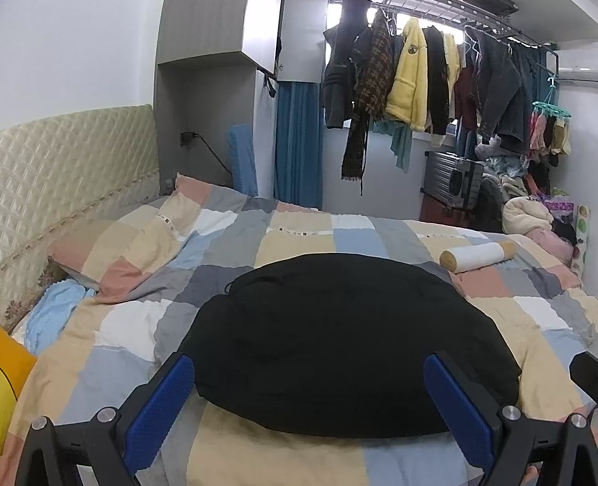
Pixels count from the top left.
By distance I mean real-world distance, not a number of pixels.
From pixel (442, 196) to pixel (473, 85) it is ninety-six centimetres.
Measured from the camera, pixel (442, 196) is two hundred six centimetres away.
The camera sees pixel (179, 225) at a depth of ninety-two centimetres.
